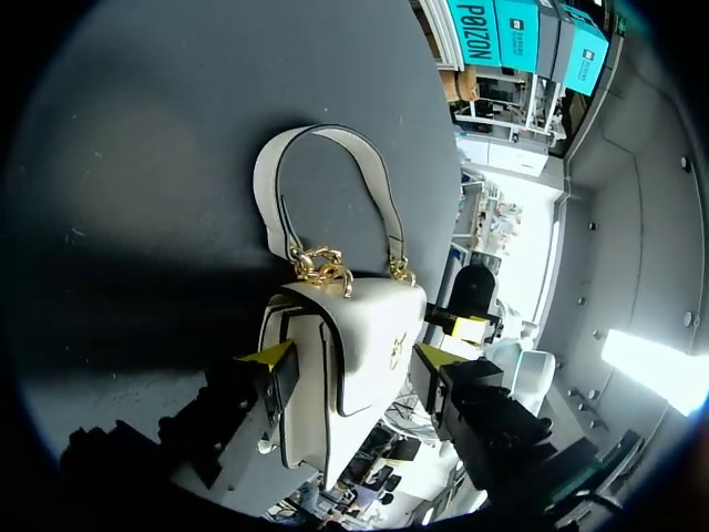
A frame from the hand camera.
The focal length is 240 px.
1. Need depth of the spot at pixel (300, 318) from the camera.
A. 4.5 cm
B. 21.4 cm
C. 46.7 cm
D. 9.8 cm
D
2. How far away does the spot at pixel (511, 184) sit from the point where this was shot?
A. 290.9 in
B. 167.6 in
B
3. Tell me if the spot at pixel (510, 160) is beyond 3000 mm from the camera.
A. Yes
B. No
A
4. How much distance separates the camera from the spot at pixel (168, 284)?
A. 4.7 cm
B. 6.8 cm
B
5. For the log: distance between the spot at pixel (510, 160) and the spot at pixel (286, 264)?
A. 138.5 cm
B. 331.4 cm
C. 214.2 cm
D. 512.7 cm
D
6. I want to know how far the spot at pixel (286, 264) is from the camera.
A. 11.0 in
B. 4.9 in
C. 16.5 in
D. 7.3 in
B
